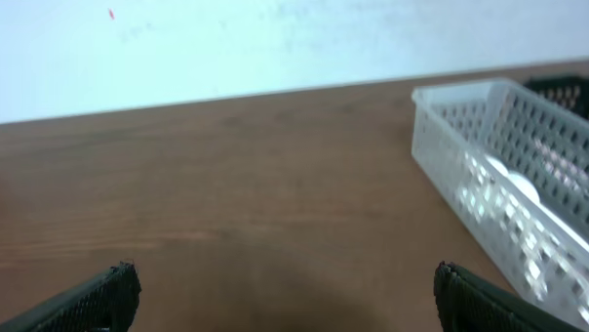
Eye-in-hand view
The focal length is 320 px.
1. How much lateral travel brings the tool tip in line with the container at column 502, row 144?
0.277 m to the right
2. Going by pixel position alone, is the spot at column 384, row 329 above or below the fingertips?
below
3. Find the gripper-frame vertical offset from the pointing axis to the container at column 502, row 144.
0.075 m down
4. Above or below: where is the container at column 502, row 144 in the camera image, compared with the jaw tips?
above
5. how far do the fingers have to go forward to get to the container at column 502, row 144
0.300 m
